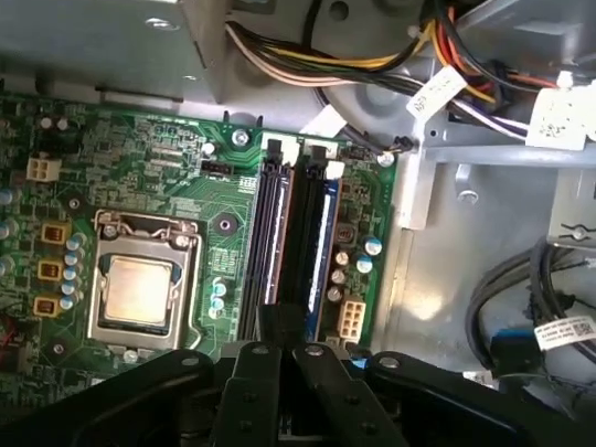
Hit the CPU socket from its right side, as seen in the image: would it move toward the picture's middle? Answer in JSON. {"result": "no"}
Assuming grippers parked at each side edge of the image and the closer one picks things up, will the right gripper pick up the motherboard near (94, 240)? Answer in JSON. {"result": "no"}
